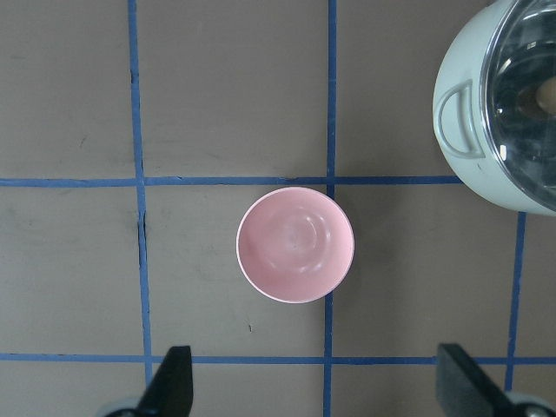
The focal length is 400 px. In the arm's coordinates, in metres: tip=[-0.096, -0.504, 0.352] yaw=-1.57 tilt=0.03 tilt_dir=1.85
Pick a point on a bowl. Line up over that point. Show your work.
Bowl: at (294, 242)
Where the gripper would land: (298, 224)
Offset right in the image ≈ -0.006 m
Offset up in the image ≈ -0.023 m
Image right, in the arm's axes = (cos(yaw), sin(yaw)) = (cos(-1.57), sin(-1.57)) = (0.001, -1.000)
Image up, in the arm's axes = (-sin(yaw), cos(yaw)) = (1.000, 0.001)
Move = offset right × image right + offset up × image up = -0.006 × (0.001, -1.000) + (-0.023) × (1.000, 0.001) = (-0.023, 0.006) m
Target = tip + move = (-0.096, -0.504) + (-0.023, 0.006) = (-0.119, -0.498) m
Distance to move = √((-0.023)² + 0.006²) = 0.024 m
Lined up before moving (within 0.02 m)? 0.024 ≥ 0.02, so no
